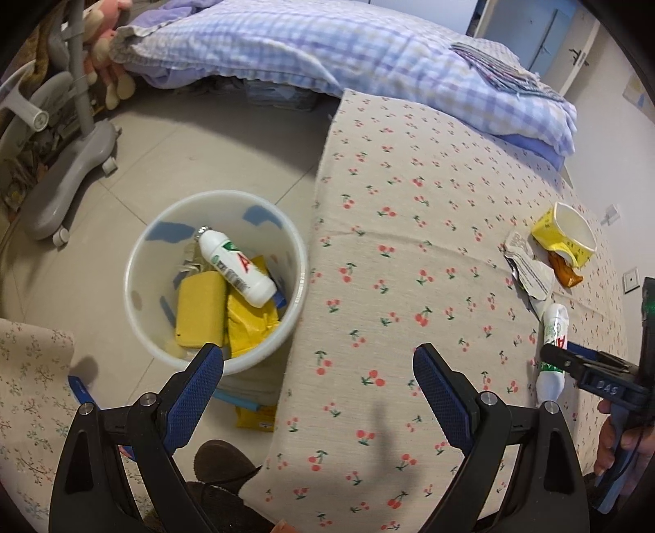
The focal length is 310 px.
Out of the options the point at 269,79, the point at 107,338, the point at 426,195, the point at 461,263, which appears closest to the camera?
the point at 461,263

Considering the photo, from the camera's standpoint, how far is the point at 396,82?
377 millimetres

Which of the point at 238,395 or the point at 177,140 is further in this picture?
the point at 177,140

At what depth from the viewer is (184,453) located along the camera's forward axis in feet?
1.25

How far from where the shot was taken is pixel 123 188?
0.61m

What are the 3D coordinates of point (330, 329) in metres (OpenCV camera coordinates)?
(0.008, 0.040, 0.199)

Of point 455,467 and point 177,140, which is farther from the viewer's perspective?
point 177,140

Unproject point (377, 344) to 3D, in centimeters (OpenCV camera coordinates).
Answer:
(4.5, 5.2, 19.3)

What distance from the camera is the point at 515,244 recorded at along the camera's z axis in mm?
244

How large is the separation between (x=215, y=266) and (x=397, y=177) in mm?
232

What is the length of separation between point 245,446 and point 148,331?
35.3cm

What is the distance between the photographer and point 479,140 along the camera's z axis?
0.33 m

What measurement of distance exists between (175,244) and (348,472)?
29.5 cm

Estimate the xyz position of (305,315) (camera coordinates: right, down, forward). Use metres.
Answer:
(-0.012, 0.030, 0.206)

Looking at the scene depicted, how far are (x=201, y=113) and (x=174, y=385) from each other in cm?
107.7

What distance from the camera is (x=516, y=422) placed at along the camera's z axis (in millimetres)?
50

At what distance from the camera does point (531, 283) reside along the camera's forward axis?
21.8cm

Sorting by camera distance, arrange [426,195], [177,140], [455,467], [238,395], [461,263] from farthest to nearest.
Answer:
[177,140], [238,395], [426,195], [461,263], [455,467]

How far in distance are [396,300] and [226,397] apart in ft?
0.95

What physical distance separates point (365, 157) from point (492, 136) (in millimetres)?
311

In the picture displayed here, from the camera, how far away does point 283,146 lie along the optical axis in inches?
28.14

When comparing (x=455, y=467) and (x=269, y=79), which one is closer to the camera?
(x=455, y=467)

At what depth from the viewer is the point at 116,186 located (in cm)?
61.3
